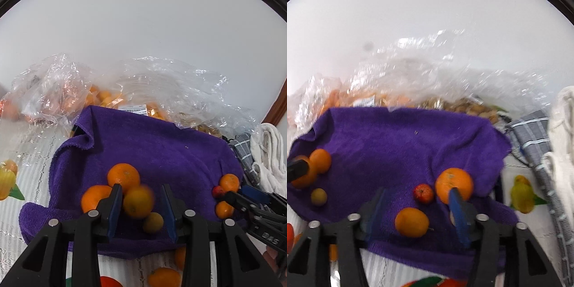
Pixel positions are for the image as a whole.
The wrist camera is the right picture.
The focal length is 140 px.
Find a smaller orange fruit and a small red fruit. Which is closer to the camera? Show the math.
Smaller orange fruit: pixel (412, 222), depth ~ 11.8 cm
Small red fruit: pixel (423, 193), depth ~ 14.7 cm
Compare the depths: 11.8 < 14.7
Closer: smaller orange fruit
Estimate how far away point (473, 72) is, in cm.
19.0
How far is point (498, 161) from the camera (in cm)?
15.3
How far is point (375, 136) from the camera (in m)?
0.234
